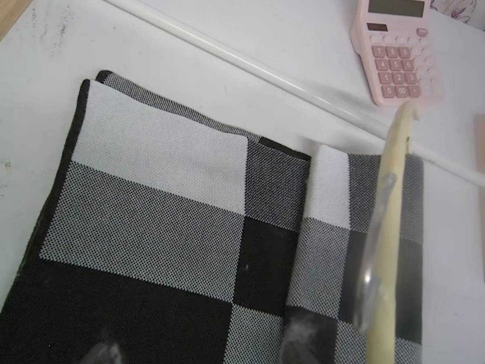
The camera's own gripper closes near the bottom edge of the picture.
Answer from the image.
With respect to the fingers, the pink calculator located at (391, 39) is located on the right.
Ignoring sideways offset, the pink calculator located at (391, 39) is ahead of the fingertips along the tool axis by 36.1 cm.
